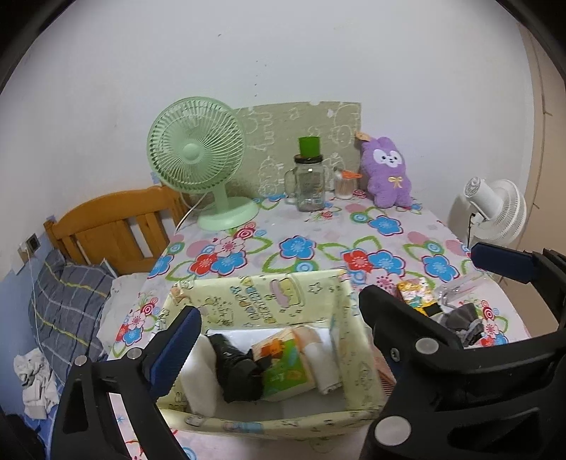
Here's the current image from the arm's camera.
**Question:** Which object lies further away from the lens, the surface at (181, 294) or the surface at (203, 122)? Answer in a sentence.
**Answer:** Between the surface at (181, 294) and the surface at (203, 122), the more distant from the lens is the surface at (203, 122).

**Question:** distance from camera to the surface at (256, 396) in inches? Answer in a sentence.
**Answer:** The estimated depth of the surface at (256, 396) from the camera is 6.9 inches.

**Question:** The surface at (286, 378) is how far from the camera in inches? Answer in a sentence.
**Answer:** From where the picture was taken, the surface at (286, 378) is about 7.4 inches away.

**Question:** distance from camera to the surface at (408, 279) in inches? Answer in a sentence.
**Answer:** The estimated depth of the surface at (408, 279) from the camera is 12.9 inches.

